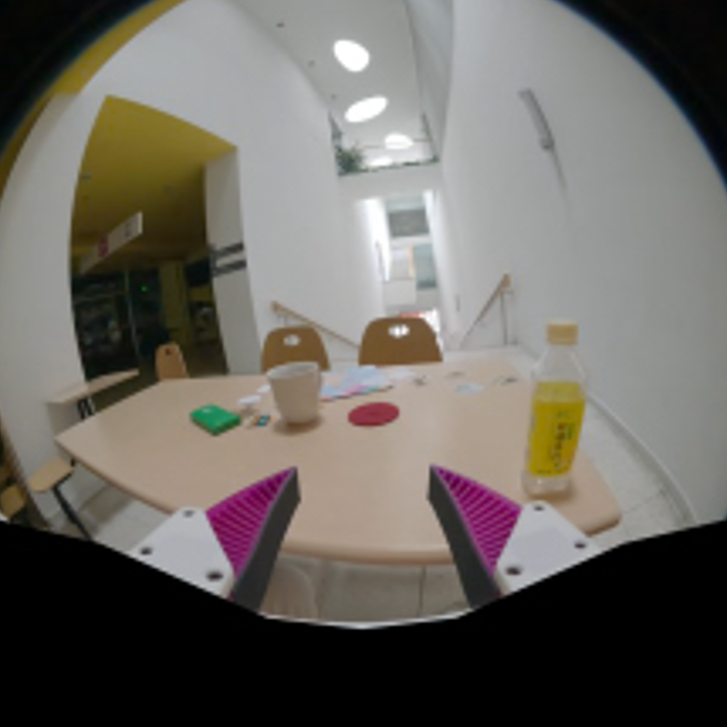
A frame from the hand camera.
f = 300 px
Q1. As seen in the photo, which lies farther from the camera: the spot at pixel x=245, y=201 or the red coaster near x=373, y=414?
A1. The spot at pixel x=245, y=201 sits farther back.

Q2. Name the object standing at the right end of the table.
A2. It is a clear plastic bottle with a yellow label.

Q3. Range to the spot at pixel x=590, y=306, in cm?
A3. Around 169 centimetres.

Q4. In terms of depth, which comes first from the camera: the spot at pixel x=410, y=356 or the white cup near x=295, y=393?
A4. The white cup near x=295, y=393 is closest.

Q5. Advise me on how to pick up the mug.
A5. Grip it gently and keep it upright.

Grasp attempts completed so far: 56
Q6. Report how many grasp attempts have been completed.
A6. 56 grasp attempts

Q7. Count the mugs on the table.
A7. There is one mug on the table.

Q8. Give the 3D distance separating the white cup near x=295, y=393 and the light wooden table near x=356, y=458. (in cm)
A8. 16 centimetres

